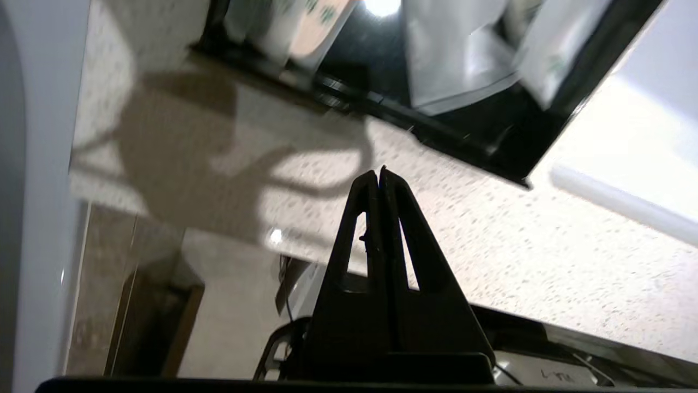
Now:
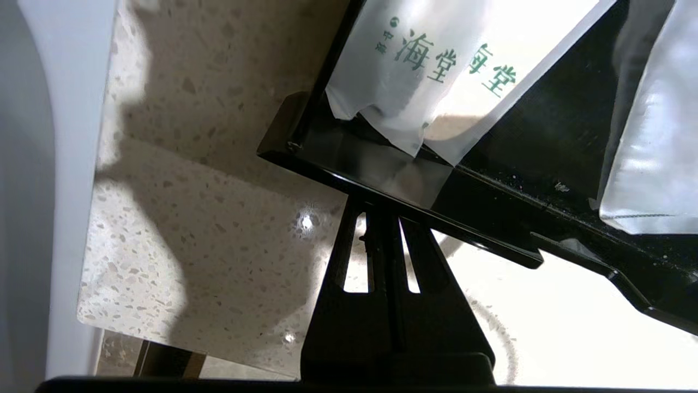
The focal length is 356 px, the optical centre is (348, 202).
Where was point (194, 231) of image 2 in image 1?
[159, 96]
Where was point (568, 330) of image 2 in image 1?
[458, 183]
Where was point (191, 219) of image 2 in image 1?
[156, 85]
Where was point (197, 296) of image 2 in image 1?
[163, 161]
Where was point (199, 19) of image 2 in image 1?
out of view
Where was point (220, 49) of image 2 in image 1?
out of view
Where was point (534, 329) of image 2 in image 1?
[432, 183]
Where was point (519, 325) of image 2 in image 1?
[420, 178]
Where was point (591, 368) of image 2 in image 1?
[486, 222]
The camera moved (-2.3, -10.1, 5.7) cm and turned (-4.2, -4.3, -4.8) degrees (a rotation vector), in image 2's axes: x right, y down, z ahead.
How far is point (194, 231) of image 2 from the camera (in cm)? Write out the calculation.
In image 1: (159, 96)
Lens distortion: small
With the camera's turn undone = (159, 96) rotated by (4.2, 4.3, 4.8) degrees = (198, 57)
Parallax in y = 57 - 231 = -174 px
Pixels from centre = 57 - 202 = -145 px
Depth = (focal length * move down - pixels from centre * move ahead) / parallax = (356 * (-10.1) - (-145) * 5.7) / (-174) = (-3595.6 - (-826.5)) / (-174) = -2769.1 / (-174) = 15.9 cm
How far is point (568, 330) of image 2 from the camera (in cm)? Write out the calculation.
In image 1: (458, 183)
Lens distortion: small
With the camera's turn undone = (458, 183) rotated by (4.2, 4.3, 4.8) degrees = (491, 167)
Parallax in y = 167 - 330 = -163 px
Pixels from centre = 167 - 202 = -35 px
Depth = (focal length * move down - pixels from centre * move ahead) / parallax = (356 * (-10.1) - (-35) * 5.7) / (-163) = (-3595.6 - (-199.5)) / (-163) = -3396.1 / (-163) = 20.8 cm
